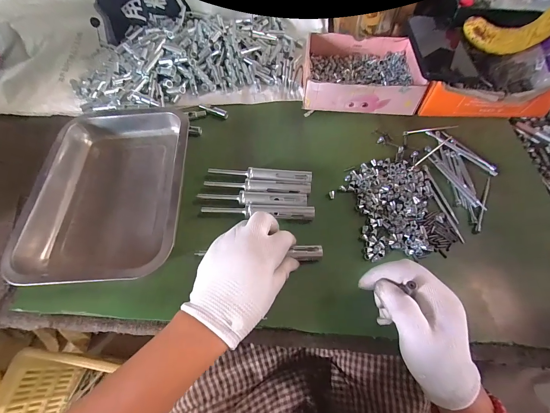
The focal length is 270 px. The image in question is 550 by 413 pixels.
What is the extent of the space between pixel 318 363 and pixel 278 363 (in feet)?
0.215

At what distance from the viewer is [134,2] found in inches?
21.22

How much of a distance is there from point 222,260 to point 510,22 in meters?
0.577

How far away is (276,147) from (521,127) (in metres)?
0.384

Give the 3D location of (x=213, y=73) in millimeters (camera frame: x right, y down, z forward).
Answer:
(-106, -230, 472)

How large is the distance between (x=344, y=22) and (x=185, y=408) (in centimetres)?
67.4

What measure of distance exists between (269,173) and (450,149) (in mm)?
264

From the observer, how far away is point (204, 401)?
14.18 inches

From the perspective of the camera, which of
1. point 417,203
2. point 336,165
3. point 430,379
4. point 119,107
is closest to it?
point 430,379

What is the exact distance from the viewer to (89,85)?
0.478 m

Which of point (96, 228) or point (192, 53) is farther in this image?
point (192, 53)

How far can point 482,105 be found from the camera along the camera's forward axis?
394 mm

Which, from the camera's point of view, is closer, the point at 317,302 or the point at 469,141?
the point at 317,302

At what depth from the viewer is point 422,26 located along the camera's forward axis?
0.582 m

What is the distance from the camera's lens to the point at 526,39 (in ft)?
1.362

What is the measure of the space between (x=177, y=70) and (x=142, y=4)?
0.211 m

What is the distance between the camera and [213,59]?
18.93 inches

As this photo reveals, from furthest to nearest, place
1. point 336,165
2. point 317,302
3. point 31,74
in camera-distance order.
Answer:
point 31,74
point 336,165
point 317,302

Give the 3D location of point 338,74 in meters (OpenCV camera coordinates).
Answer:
(0.110, -0.230, 0.475)

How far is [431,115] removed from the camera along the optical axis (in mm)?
435

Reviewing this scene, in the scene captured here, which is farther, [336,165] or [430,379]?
[336,165]

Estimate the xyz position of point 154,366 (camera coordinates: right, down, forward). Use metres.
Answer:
(-0.099, 0.132, 0.224)

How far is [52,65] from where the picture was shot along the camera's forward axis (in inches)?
20.41
